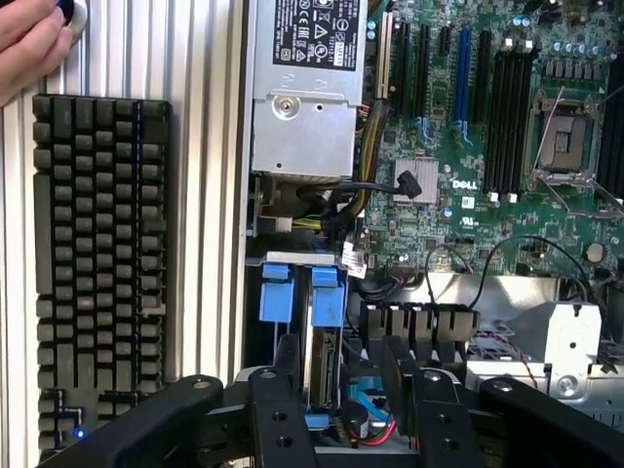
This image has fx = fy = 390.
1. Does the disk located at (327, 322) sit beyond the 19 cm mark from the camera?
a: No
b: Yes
b: Yes
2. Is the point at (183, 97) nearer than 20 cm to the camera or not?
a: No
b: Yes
a: No
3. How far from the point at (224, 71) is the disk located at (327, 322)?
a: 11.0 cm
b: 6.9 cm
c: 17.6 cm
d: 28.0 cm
d: 28.0 cm
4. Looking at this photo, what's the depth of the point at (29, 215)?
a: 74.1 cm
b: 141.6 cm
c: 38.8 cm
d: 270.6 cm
c: 38.8 cm
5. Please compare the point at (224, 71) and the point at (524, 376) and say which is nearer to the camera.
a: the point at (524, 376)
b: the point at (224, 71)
a: the point at (524, 376)
